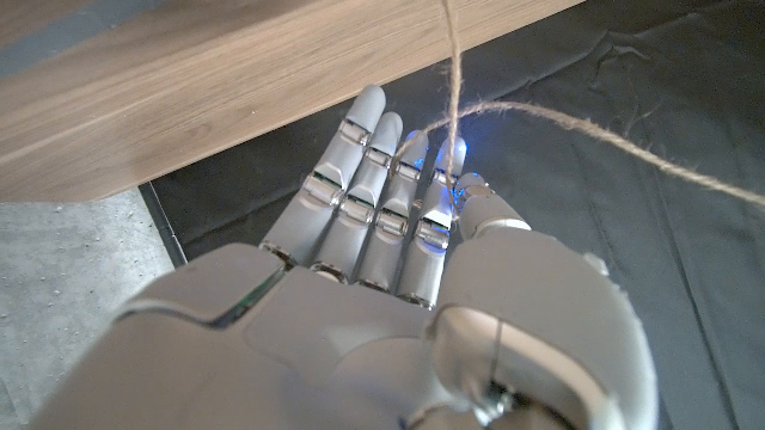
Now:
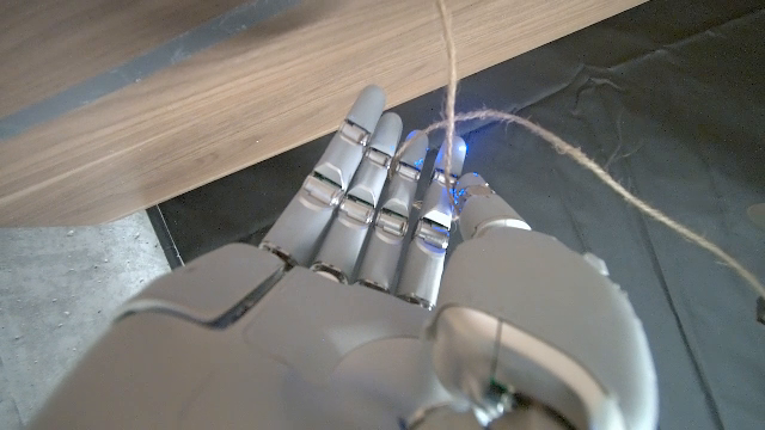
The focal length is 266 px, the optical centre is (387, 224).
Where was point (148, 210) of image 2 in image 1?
[141, 187]
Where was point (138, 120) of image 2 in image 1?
[118, 78]
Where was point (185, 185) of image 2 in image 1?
[179, 161]
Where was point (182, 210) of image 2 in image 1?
[176, 188]
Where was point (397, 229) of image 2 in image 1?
moved
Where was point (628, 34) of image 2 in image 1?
out of view
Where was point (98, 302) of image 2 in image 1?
[90, 282]
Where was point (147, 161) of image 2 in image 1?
[134, 130]
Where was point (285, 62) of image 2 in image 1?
[281, 14]
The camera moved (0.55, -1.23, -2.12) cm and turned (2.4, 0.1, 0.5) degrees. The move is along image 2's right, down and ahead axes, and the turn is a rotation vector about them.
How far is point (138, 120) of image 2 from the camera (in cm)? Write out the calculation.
In image 1: (118, 78)
Lens distortion: small, but non-square pixels can throw off triangulation
Estimated depth ~ 25.7 cm
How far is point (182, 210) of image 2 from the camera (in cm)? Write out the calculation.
In image 1: (176, 188)
Lens distortion: small
Without the rotation = (176, 188) rotated by (-2.4, -0.1, -0.5) degrees = (176, 201)
Parallax in y = 201 - 210 = -9 px, too small to triangulate
Estimated depth ~ 50.1 cm
